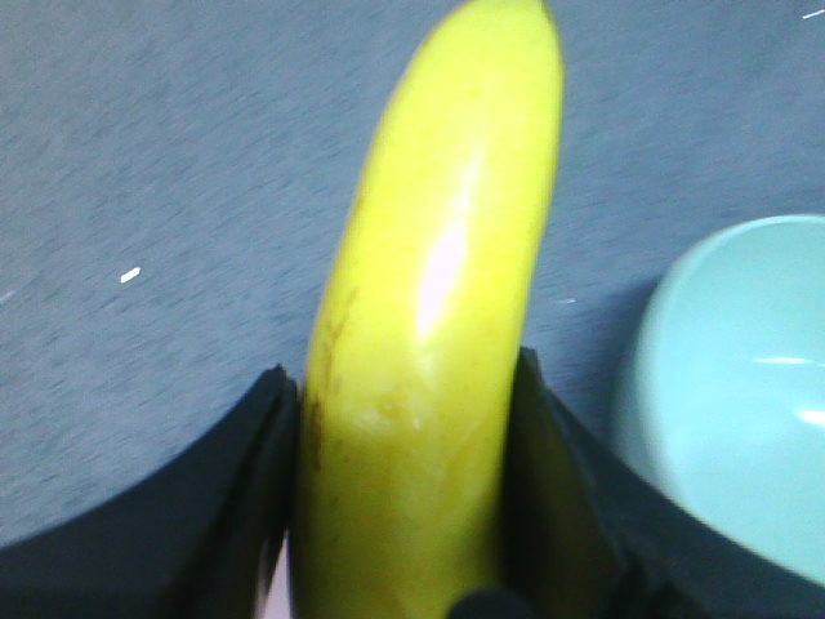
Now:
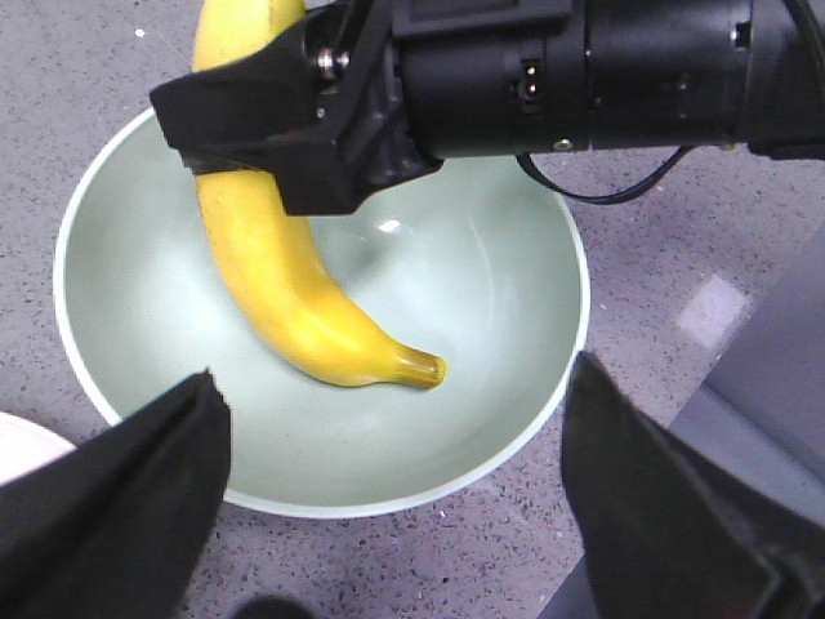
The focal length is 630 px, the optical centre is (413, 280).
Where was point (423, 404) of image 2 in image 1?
out of view
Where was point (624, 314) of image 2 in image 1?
out of view
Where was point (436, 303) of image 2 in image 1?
out of view
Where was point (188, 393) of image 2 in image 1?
on the gripper
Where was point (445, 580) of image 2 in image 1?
out of view
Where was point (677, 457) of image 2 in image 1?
on the gripper
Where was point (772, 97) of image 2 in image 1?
out of view
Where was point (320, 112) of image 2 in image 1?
out of view
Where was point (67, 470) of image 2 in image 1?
on the gripper
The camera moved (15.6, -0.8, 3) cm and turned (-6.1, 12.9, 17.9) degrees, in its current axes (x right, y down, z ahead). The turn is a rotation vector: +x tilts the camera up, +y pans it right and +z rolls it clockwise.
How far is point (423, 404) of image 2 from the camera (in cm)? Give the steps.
Same point in image 1: out of view, so can't triangulate
Estimated depth ≈ 27.5 cm
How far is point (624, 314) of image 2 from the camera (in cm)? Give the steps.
Same point in image 1: out of view, so can't triangulate
Estimated depth ≈ 36.2 cm
